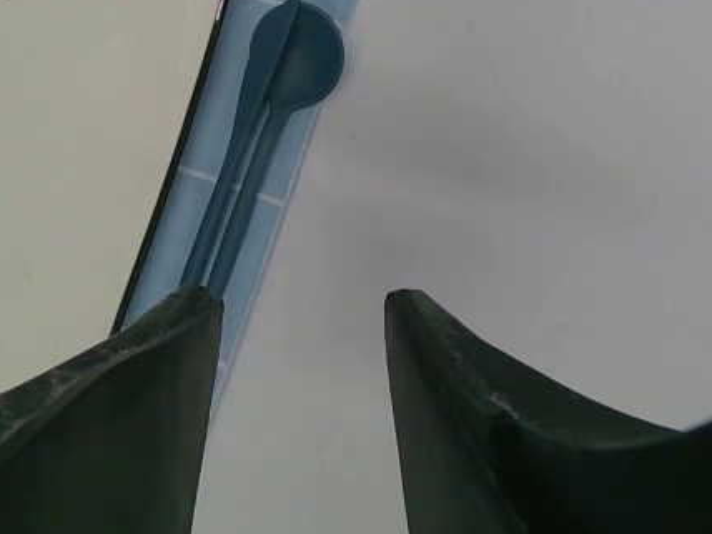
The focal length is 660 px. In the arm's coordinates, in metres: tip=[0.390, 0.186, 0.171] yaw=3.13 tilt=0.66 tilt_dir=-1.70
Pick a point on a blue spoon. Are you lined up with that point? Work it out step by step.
Blue spoon: at (306, 77)
Going straight down, the gripper lands at: (275, 185)
Error right in the image ≈ 0.013 m
Error up in the image ≈ 0.048 m
Image right, in the arm's axes = (cos(yaw), sin(yaw)) = (cos(3.13), sin(3.13)) = (-1.000, 0.012)
Image up, in the arm's axes = (-sin(yaw), cos(yaw)) = (-0.012, -1.000)
Move = error right * image right + error up * image up = 0.013 * (-1.000, 0.012) + 0.048 * (-0.012, -1.000) = (-0.014, -0.048) m
Target = tip + move = (0.390, 0.186) + (-0.014, -0.048) = (0.376, 0.138) m
Distance to move = sqrt((-0.014)^2 + (-0.048)^2) = 0.050 m
Lined up (within 0.02 m)? 0.050 >= 0.02, so no
